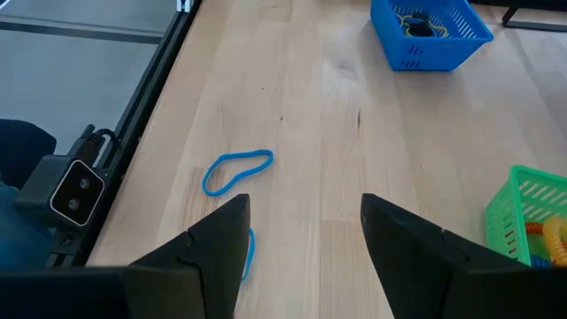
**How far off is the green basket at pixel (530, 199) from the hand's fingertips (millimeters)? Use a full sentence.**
The gap between the jaw tips and the green basket at pixel (530, 199) is about 250mm.

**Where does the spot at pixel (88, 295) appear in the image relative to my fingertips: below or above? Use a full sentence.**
The spot at pixel (88, 295) appears below the fingertips in the image.

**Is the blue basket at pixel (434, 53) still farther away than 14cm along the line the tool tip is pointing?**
Yes

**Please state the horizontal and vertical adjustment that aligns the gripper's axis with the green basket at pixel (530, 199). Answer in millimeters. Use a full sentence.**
It's 206mm to the right and 67mm down in the gripper's frame.

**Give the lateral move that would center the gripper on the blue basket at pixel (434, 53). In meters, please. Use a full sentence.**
Lining my fingers up with the blue basket at pixel (434, 53) takes a sideways move of 0.176m to the right.

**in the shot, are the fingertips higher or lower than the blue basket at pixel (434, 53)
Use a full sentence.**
The fingertips are lower in the shot.

